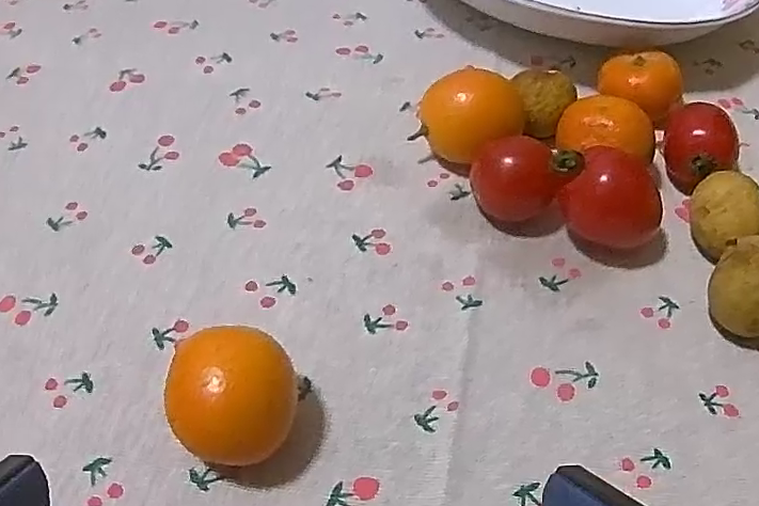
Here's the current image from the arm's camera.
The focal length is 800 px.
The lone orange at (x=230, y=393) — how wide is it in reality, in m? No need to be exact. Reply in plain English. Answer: roughly 0.03 m
